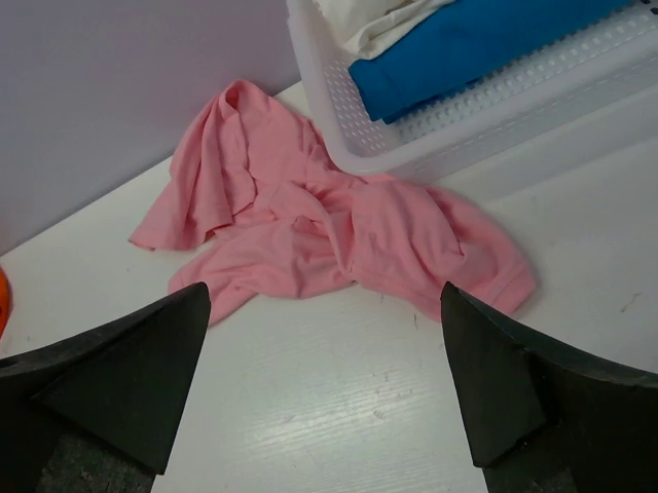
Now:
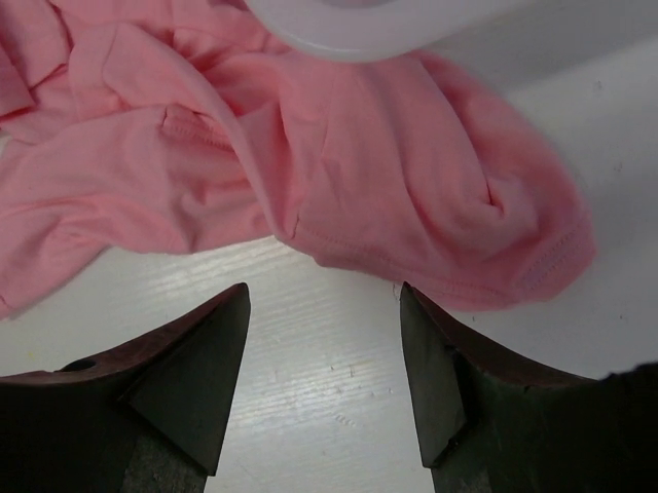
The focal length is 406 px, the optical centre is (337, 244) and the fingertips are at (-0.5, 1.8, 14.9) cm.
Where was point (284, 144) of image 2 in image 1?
[351, 228]
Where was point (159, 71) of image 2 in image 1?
[297, 200]
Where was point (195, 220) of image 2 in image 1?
[303, 274]
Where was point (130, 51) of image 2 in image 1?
[284, 193]
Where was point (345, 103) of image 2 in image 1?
[380, 205]
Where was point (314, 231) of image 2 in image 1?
[361, 267]
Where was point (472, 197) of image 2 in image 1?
[447, 251]
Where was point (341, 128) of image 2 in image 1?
[377, 216]
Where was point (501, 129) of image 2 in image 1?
[472, 221]
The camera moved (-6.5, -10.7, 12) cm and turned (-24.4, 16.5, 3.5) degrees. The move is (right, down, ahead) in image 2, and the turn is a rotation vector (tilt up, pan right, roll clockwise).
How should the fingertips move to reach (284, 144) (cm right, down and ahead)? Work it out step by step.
Match in image 1: (351, 228)
Lens distortion: small
Without the rotation = (351, 228) rotated by (24.4, -16.5, -3.5) degrees = (217, 38)
Parallax in y = 38 − 144 = -106 px
Pixels from centre = 38 − 244 = -206 px
Depth = (focal length × move down − pixels from centre × move ahead) ÷ parallax = (406 × (-10.7) − (-206) × 12) ÷ (-106) = (-4344.2 − (-2472)) ÷ (-106) = -1872.2 ÷ (-106) = 17.7 cm
Right of the camera = (x − centre x) × depth ÷ focal length = (284 − 337) × 17.7 ÷ 406 = -2.3 cm
Down from the camera = (y − centre y) × depth ÷ focal length = (144 − 244) × 17.7 ÷ 406 = -4.4 cm
From the fingertips = (right, down, depth) − fingertips = (-2.3, -4.4, 17.7) − (-0.5, 1.8, 14.9) = (-1.8, -6.2, 2.8) cm
Between the fingers? no
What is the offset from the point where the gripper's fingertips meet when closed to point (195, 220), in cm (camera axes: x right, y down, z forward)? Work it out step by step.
Match in image 1: (303, 274)
Lens distortion: small
Without the rotation = (303, 274) rotated by (24.4, -16.5, -3.5) degrees = (167, 96)
Parallax in y = 96 − 220 = -124 px
Pixels from centre = 96 − 244 = -148 px
Depth = (focal length × move down − pixels from centre × move ahead) ÷ parallax = (406 × (-10.7) − (-148) × 12) ÷ (-124) = (-4344.2 − (-1776)) ÷ (-124) = -2568.2 ÷ (-124) = 20.7 cm
Right of the camera = (x − centre x) × depth ÷ focal length = (195 − 337) × 20.7 ÷ 406 = -7.2 cm
Down from the camera = (y − centre y) × depth ÷ focal length = (220 − 244) × 20.7 ÷ 406 = -1.2 cm
From the fingertips = (right, down, depth) − fingertips = (-7.2, -1.2, 20.7) − (-0.5, 1.8, 14.9) = (-6.7, -3.0, 5.8) cm
Between the fingers? no
